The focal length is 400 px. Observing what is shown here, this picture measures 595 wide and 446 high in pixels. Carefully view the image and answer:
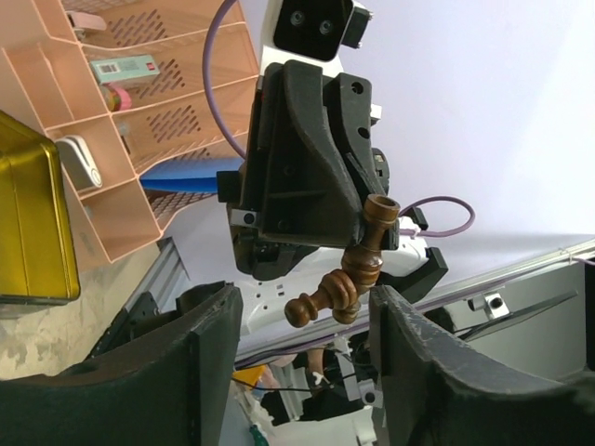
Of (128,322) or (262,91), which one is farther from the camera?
(128,322)

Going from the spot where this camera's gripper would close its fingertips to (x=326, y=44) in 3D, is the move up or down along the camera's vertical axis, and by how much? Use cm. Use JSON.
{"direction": "up", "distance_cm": 13.7}

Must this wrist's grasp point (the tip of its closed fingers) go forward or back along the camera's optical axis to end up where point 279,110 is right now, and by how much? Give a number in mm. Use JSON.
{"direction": "forward", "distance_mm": 73}

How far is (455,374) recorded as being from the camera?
65 millimetres

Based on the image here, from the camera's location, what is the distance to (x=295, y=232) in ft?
0.68

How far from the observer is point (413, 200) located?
825mm

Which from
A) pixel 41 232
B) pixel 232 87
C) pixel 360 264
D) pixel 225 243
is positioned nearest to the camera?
pixel 360 264

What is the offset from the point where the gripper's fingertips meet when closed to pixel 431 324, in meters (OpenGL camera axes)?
(0.029, 0.000, 0.049)

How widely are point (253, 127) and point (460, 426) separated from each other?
8.00 inches

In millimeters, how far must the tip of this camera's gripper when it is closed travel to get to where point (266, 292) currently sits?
394

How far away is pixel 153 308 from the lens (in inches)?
25.17

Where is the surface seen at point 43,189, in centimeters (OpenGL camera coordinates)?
(-25.6, 3.4, -42.5)

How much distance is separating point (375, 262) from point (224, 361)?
6.8 cm

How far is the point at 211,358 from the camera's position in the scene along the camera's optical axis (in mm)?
109

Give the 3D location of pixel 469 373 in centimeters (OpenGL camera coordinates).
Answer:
(3.0, -2.7, -6.8)

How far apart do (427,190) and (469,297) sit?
0.895 ft

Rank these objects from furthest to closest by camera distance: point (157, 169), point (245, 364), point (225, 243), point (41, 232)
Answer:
point (245, 364) > point (225, 243) > point (157, 169) > point (41, 232)

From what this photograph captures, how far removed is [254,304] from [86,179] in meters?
0.25

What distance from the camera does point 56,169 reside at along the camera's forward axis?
16.91 inches

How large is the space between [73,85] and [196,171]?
0.20 metres

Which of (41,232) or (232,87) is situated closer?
(41,232)

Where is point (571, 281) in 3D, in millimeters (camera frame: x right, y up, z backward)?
(2041, -433, -2791)

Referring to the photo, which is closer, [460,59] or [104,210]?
[104,210]

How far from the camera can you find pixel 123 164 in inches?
20.20

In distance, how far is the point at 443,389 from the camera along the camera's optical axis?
0.06 metres

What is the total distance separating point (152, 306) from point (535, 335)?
10.474ft

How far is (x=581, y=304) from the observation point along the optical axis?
2867 mm
